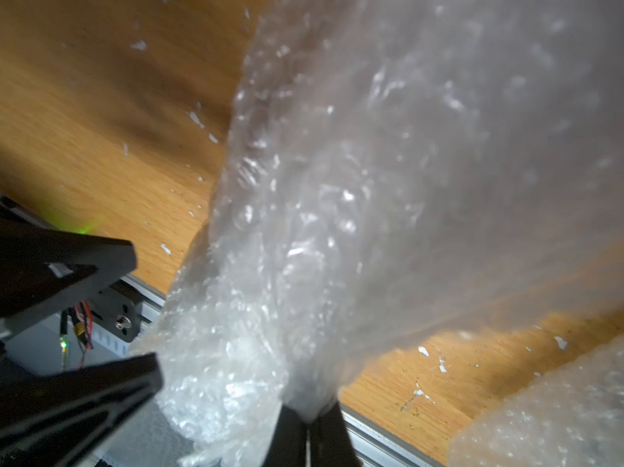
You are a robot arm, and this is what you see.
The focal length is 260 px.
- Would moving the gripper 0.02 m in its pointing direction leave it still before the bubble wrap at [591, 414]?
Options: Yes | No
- No
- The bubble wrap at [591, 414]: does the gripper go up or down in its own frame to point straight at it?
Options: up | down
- down
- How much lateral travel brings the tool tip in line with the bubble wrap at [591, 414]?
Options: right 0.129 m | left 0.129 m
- right 0.129 m
